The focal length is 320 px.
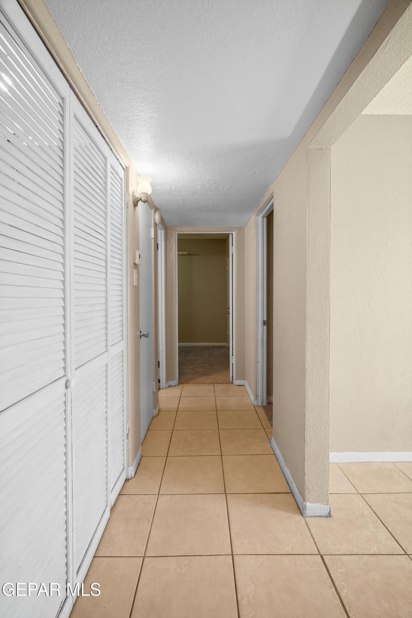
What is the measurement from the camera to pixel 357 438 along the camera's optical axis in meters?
2.46

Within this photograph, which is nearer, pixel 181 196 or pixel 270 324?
pixel 181 196

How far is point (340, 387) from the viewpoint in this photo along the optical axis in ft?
8.01

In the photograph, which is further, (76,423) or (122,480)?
(122,480)

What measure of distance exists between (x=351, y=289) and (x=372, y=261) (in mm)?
261

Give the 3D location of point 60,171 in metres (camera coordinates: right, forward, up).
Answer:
(-0.54, 1.20, 0.51)

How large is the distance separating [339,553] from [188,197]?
9.26ft

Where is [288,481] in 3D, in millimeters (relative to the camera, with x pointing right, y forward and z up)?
(550, 2139, -1149)

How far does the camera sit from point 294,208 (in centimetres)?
206

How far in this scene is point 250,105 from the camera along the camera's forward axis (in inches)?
59.9

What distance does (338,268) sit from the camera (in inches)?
94.3

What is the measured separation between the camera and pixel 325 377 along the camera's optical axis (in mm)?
1848

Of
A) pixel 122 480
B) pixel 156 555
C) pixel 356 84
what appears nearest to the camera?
pixel 356 84

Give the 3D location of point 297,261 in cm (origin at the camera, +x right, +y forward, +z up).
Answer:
(57, 201, 30)

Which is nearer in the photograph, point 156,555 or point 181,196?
point 156,555

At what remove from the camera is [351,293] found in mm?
2404

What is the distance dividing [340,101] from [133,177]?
1436mm

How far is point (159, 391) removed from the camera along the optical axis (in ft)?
13.8

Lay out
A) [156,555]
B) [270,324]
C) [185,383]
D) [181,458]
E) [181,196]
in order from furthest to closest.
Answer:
[185,383] > [270,324] > [181,196] > [181,458] > [156,555]

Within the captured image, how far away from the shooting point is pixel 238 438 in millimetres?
2832

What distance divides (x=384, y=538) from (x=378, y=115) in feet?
8.72

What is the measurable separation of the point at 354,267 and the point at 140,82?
184 centimetres

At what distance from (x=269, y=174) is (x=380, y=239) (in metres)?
0.95
